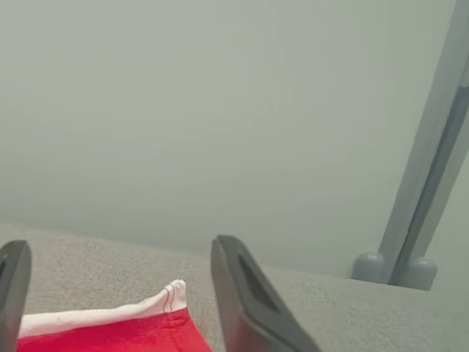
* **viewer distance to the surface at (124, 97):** 65.1 centimetres
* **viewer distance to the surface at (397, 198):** 69.8 centimetres
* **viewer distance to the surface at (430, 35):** 61.5 centimetres
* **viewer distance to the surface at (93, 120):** 66.5 centimetres
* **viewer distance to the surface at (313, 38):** 61.9 centimetres
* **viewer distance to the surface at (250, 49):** 62.4 centimetres
